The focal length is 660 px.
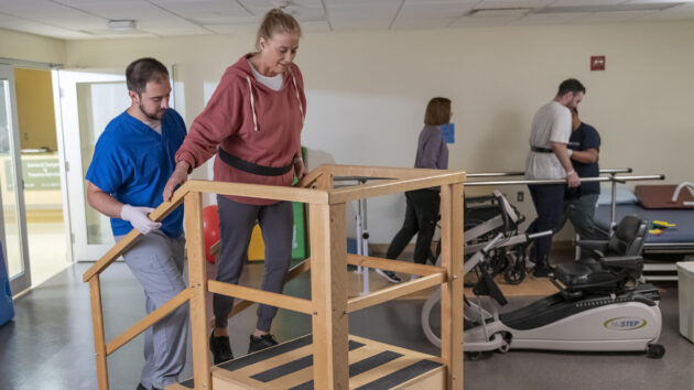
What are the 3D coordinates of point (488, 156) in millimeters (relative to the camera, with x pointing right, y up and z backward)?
(1492, 401, -6914)

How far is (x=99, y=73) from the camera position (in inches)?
259

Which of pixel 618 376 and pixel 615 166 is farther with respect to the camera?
pixel 615 166

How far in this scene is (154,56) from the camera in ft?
22.5

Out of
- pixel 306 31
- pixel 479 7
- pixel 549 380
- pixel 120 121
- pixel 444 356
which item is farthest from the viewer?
pixel 306 31

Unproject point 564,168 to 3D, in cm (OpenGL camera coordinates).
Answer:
(181, 22, -545)

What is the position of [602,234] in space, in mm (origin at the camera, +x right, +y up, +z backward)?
(2249, -345, -5785)

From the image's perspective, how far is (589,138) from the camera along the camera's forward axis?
18.9ft

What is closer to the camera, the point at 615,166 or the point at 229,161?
the point at 229,161

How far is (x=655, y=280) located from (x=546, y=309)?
6.61 ft

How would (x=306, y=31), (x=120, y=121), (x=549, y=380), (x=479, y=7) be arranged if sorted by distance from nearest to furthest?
(x=120, y=121) < (x=549, y=380) < (x=479, y=7) < (x=306, y=31)

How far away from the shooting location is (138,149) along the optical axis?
9.30ft

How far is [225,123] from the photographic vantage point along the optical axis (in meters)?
2.62

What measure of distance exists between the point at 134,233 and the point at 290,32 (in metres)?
1.01

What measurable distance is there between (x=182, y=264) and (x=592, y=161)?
3.94 m

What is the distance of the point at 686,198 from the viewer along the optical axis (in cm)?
643

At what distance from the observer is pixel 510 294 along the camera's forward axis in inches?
204

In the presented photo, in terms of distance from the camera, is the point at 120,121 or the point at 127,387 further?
the point at 127,387

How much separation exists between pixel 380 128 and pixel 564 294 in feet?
10.9

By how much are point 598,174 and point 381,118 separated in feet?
7.38

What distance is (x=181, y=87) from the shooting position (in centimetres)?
688

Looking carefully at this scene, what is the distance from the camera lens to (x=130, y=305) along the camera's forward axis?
17.3ft

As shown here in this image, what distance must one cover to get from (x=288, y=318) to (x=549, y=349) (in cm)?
181
